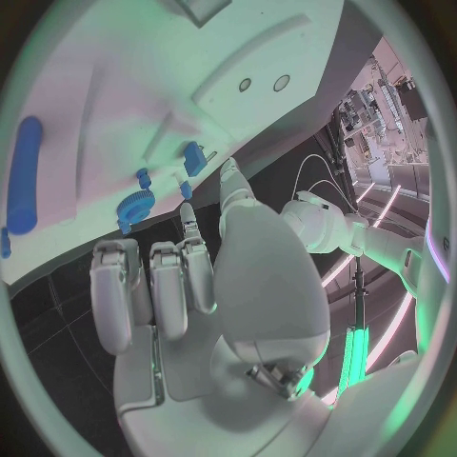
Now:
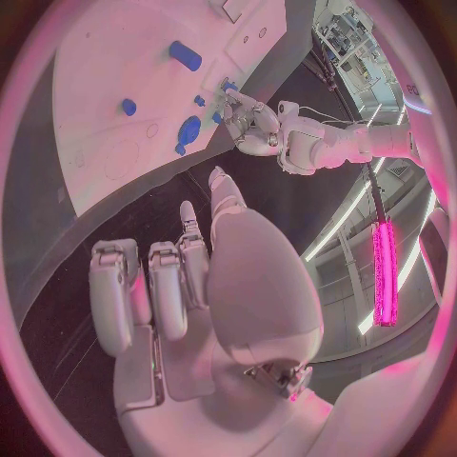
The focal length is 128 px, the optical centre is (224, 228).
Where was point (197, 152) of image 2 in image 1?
[161, 214]
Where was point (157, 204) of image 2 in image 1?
hidden
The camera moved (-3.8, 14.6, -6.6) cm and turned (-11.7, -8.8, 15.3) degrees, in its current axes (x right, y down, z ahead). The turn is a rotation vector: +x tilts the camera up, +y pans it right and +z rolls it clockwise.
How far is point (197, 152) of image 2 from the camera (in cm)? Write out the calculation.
Match in image 1: (161, 214)
Lens distortion: too large to triangulate
Estimated depth ≈ 39.8 cm
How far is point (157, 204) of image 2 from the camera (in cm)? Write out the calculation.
Match in image 1: hidden, so can't triangulate
Estimated depth ≈ 77.5 cm
